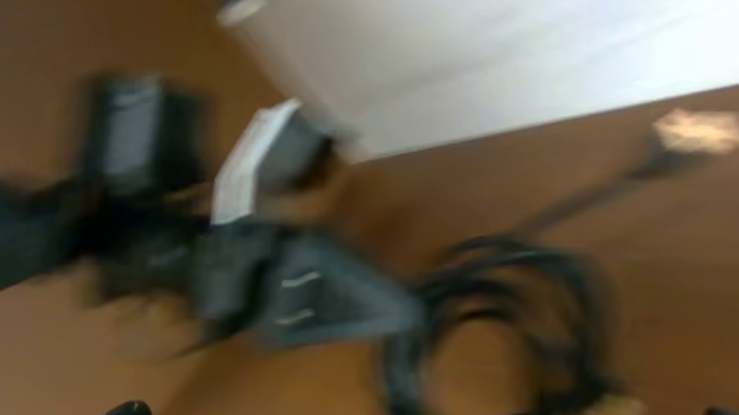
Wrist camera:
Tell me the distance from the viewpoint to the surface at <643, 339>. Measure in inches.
Its depth is about 16.2 inches.
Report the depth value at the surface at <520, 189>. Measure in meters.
About 0.686 meters.
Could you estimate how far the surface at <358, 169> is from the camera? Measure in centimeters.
113.8 centimeters.
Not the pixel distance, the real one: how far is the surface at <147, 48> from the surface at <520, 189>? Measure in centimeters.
About 66.5 centimeters, straight-line.
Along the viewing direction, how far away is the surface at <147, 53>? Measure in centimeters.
Maybe 96.2 centimeters.
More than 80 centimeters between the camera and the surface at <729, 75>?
no
